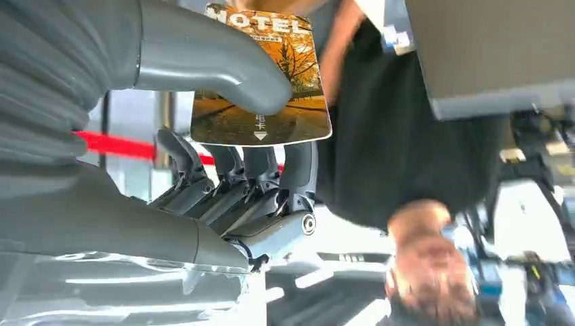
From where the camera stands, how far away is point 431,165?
61.6cm

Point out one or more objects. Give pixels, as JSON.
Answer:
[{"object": "card", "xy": [306, 117]}]

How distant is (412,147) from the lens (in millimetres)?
621

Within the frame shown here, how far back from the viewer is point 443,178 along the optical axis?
615mm

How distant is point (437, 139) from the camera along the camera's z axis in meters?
0.61

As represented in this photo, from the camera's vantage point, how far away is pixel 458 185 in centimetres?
61.6
